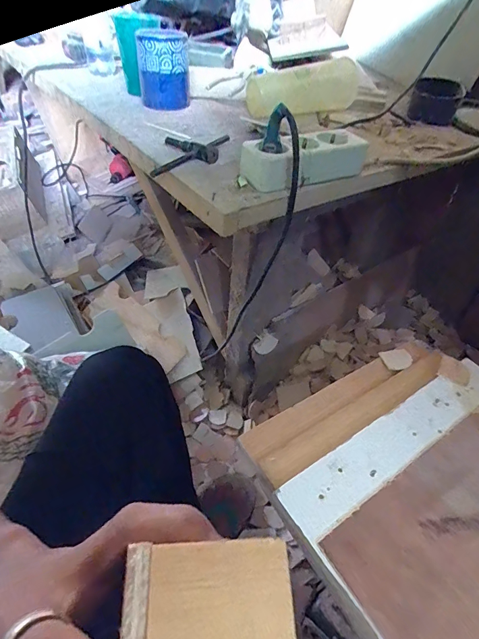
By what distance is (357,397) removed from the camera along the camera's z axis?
49.7 centimetres

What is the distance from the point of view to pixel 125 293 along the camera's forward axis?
3.659ft

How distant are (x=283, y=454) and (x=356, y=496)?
3.44 inches

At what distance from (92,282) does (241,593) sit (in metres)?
1.22

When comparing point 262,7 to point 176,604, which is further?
point 262,7

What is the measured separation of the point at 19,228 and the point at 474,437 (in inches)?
52.94

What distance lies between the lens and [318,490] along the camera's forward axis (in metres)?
0.38

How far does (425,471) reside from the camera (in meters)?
0.40

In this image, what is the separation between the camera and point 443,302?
3.536 feet

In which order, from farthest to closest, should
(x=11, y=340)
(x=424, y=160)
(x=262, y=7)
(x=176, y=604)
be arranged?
(x=11, y=340)
(x=262, y=7)
(x=424, y=160)
(x=176, y=604)

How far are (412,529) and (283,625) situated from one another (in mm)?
313

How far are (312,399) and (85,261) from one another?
1.01 metres

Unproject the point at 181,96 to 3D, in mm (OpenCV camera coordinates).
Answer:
(-105, -405, 689)

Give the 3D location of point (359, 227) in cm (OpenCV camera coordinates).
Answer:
(30.5, -23.4, 96.5)

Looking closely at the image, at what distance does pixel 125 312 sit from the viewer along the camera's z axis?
1.07 meters

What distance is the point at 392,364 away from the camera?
0.54m

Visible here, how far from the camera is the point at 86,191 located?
1462 mm

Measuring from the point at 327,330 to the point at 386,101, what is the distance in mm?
485

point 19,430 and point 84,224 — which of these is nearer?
point 19,430

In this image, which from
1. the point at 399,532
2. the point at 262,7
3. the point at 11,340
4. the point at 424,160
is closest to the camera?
the point at 399,532

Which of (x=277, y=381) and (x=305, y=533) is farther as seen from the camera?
(x=277, y=381)

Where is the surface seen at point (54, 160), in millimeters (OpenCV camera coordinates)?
(-838, -719, 1715)

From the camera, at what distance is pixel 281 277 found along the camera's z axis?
28.73 inches
